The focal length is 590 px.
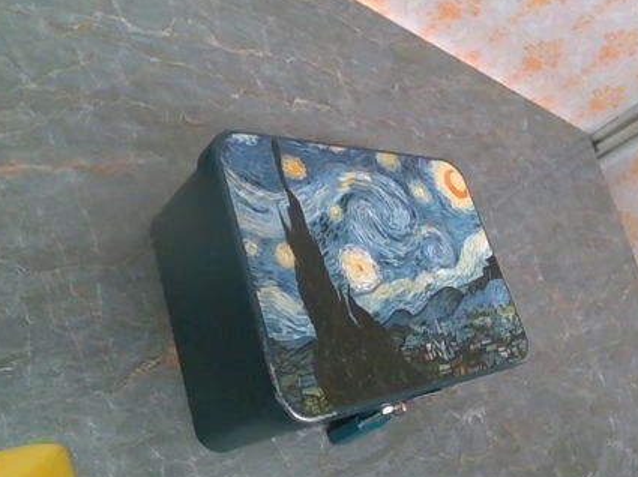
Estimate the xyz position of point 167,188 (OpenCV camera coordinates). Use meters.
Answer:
(-0.080, -0.026, 0.320)

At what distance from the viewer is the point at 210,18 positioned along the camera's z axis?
0.404m

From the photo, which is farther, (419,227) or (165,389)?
(419,227)

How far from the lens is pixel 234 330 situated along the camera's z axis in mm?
237

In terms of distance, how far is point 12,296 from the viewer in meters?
0.251

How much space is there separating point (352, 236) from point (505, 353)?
0.354 ft

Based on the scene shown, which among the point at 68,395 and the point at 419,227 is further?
the point at 419,227

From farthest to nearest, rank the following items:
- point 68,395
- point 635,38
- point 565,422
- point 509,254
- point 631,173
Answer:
point 631,173 → point 635,38 → point 509,254 → point 565,422 → point 68,395

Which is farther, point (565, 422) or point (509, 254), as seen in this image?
point (509, 254)

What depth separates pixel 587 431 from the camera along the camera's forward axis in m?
0.451

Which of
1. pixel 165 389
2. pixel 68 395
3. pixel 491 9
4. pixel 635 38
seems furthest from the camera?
pixel 635 38

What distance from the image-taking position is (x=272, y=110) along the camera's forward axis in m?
0.399

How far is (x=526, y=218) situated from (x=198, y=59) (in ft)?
1.087

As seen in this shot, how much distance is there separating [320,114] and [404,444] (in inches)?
9.18

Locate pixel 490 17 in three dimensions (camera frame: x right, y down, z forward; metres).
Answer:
(0.178, -0.229, 0.606)

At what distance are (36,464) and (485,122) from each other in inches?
22.01

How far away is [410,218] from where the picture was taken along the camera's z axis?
308 mm

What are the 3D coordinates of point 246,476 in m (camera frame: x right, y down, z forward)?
(-0.033, 0.111, 0.273)

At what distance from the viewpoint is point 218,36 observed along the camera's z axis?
0.400 meters

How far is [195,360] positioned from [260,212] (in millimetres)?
74

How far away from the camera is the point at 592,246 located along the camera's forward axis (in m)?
0.608

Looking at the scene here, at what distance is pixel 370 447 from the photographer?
0.321 m

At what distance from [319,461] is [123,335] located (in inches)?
4.57
